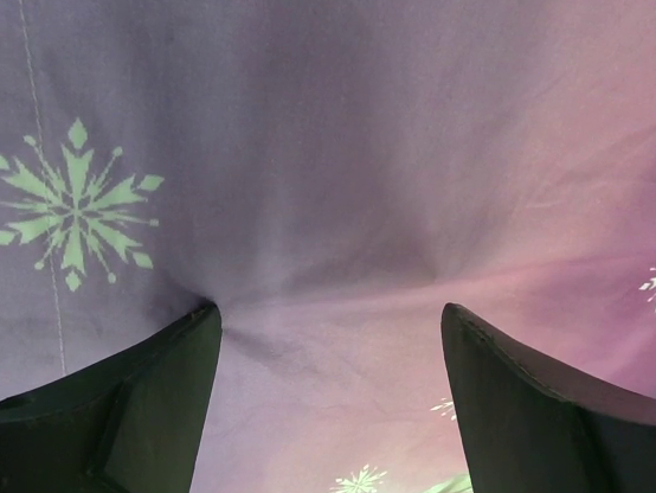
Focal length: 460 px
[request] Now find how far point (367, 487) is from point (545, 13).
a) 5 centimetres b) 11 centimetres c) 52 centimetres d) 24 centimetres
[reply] d)
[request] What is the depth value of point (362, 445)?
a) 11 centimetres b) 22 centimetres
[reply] b)
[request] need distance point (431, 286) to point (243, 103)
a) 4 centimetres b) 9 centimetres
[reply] b)
